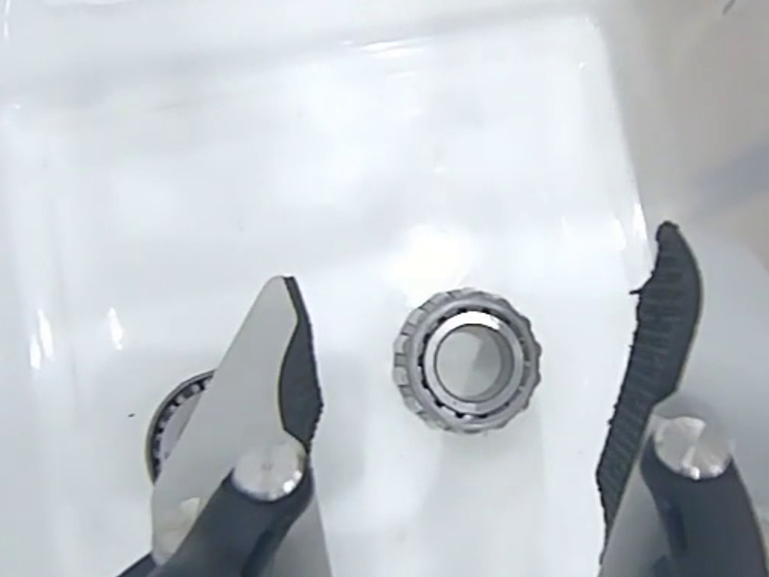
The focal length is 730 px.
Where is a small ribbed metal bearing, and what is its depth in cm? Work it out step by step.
Position in the image: (466, 361)
Edge pixels: (392, 362), (539, 362)
Apparent size = 539 − 392 = 147 px
True size ≈ 3.7 cm
Distance = focal length × true size / apparent size = 730 × 3.7 / 147 = 18.4 cm
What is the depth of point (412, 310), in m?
0.198
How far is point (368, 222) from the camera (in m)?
0.198
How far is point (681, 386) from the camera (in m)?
0.092
